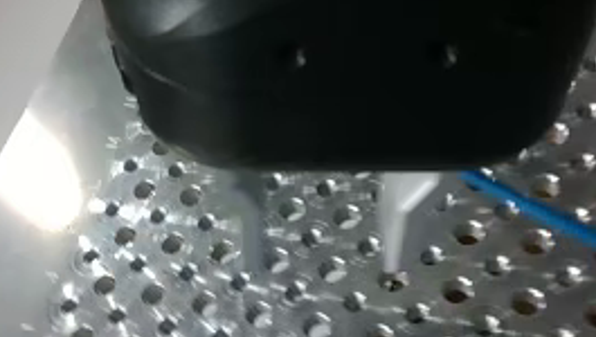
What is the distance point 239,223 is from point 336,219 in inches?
1.36

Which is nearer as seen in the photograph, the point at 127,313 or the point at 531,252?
the point at 531,252

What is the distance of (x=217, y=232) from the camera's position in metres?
0.241

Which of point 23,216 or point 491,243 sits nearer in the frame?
point 491,243

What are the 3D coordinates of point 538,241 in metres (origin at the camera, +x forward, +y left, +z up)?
(0.213, -0.074, -0.023)

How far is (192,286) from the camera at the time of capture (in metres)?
0.233

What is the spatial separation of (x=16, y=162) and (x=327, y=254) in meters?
0.141

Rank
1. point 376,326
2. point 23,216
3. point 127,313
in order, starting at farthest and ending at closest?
point 23,216 > point 127,313 > point 376,326

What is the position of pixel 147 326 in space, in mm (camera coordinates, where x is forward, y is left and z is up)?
(229, 51, -54)

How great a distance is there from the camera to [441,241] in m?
0.219

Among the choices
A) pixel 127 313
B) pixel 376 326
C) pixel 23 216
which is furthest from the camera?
pixel 23 216

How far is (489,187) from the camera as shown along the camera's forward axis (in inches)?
8.83

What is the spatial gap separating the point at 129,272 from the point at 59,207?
1.77 inches

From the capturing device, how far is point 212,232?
0.242 m

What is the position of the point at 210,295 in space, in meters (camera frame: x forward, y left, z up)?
(0.230, 0.030, -0.043)

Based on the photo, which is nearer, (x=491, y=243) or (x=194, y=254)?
(x=491, y=243)

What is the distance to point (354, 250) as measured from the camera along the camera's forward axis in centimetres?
22.5

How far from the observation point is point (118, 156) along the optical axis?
0.885 feet

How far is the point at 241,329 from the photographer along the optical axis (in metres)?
0.221

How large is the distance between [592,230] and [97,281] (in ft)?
0.544

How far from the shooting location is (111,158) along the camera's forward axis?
0.886 ft

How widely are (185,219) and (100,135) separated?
0.194 feet

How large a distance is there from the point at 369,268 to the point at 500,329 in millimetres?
44
